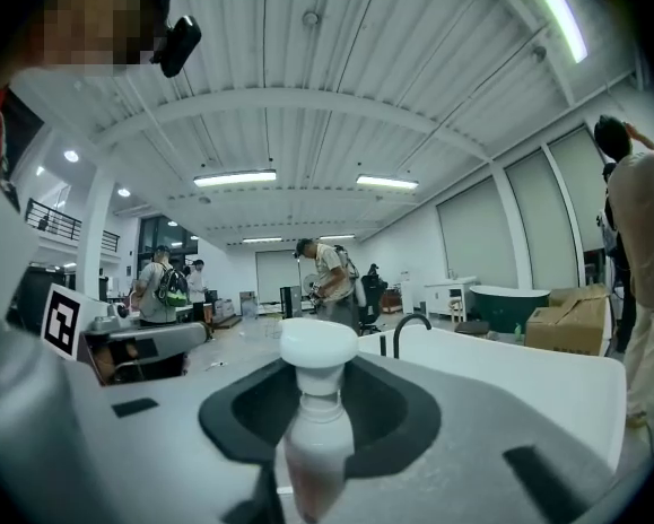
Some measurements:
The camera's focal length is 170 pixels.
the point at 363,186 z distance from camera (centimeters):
337.9
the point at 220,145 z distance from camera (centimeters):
178.0
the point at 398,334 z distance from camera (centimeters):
64.6
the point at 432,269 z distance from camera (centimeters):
389.7
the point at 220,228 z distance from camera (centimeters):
447.2
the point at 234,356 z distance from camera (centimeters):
225.2
